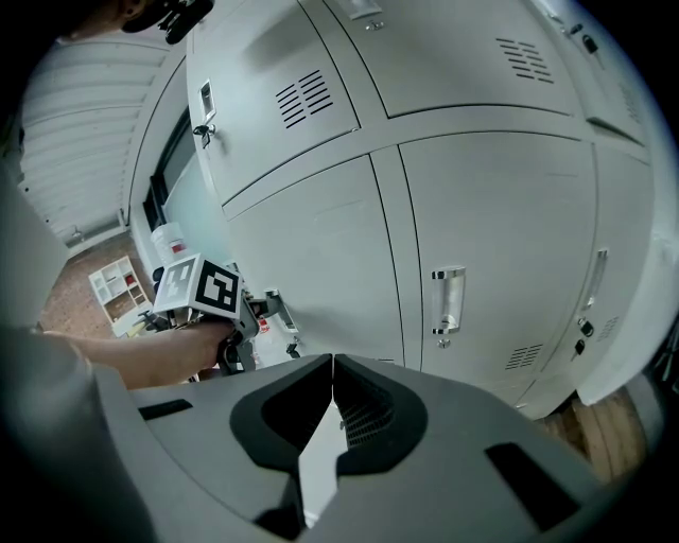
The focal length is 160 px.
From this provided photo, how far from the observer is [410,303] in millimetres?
211

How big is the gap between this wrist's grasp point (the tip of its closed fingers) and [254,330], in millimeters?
137

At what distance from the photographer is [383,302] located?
0.737 feet

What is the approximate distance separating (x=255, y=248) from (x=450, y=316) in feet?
1.08

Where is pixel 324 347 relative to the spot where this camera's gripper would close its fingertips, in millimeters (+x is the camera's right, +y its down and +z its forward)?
(-19, 96, 214)

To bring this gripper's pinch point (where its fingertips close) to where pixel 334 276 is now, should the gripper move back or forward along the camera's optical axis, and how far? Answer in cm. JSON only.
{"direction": "forward", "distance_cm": 12.4}

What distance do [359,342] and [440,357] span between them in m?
0.15

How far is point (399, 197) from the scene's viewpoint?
15.8 cm

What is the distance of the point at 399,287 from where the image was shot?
8.10 inches

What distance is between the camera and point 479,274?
160 millimetres

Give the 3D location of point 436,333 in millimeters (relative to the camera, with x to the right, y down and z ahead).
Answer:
(155, 89, 217)

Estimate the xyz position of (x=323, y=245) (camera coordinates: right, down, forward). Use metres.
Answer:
(-0.019, -0.042, 0.215)

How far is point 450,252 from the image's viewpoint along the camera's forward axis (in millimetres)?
164

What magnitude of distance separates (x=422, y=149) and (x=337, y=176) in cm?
9.7

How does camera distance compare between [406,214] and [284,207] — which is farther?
[284,207]

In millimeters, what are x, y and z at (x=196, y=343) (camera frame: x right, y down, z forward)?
(-156, 75, 137)

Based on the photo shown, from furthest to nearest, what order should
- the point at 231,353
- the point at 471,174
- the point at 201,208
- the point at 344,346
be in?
the point at 201,208
the point at 344,346
the point at 231,353
the point at 471,174

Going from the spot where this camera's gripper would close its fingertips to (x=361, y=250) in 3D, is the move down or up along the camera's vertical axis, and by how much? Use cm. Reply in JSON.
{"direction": "up", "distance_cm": 8.6}

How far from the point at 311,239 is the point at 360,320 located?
0.489 ft

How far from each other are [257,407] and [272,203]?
233 millimetres

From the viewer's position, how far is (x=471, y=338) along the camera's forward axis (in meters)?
0.20

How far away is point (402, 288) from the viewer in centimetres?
20.5

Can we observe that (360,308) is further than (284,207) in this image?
Yes

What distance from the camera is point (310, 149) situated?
0.527ft

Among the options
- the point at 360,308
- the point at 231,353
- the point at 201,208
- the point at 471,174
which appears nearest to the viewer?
the point at 471,174

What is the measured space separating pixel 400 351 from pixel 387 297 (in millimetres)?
118

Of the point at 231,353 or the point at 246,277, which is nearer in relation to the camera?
the point at 231,353
